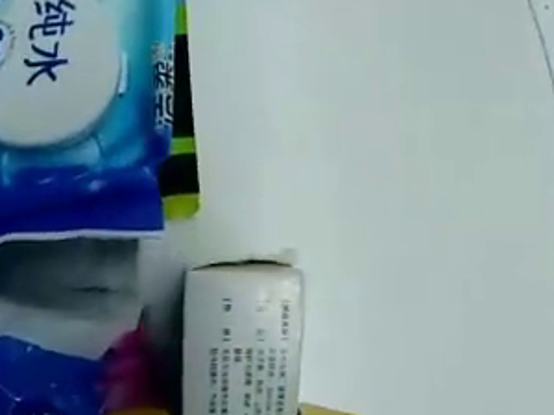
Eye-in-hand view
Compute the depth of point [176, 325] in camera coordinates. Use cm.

13.6 cm

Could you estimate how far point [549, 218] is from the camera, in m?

0.200 m

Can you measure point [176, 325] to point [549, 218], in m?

0.220 m

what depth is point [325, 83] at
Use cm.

16.5 cm

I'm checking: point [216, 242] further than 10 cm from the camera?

yes

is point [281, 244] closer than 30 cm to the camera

yes

